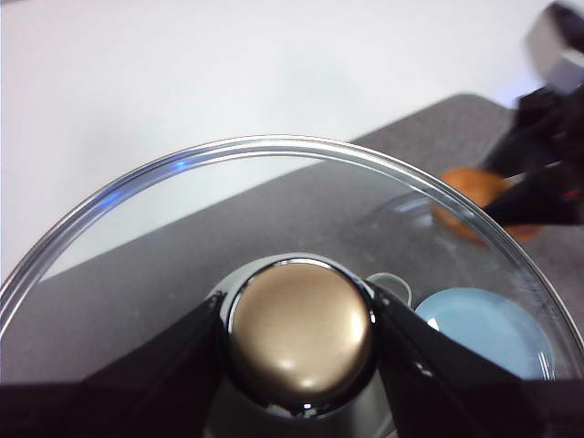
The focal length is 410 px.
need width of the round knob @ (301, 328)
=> The round knob @ (301, 328): about 3.4 cm.
